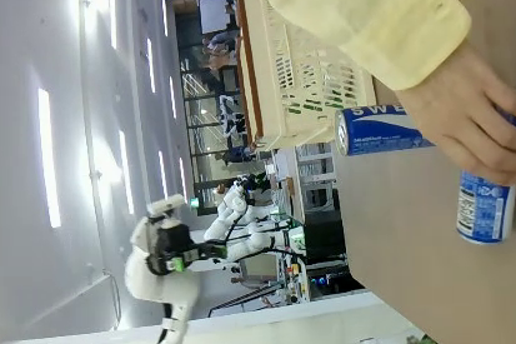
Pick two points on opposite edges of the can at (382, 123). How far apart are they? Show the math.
Real span ~ 5.0 cm
Edge pixels: (380, 105), (385, 150)
Span in the image = sqrt((385 - 380)**2 + (150 - 105)**2) = 45 px
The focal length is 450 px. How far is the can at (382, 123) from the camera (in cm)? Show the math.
Distance = focal length * real span / span in the image = 450 * 5.0 / 45 = 50.0 cm
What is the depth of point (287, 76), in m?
0.69
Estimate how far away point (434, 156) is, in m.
0.55
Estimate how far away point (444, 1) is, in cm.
28.9
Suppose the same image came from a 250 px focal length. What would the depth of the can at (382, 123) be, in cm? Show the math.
Distance = focal length * real span / span in the image = 250 * 5.0 / 45 = 27.8 cm
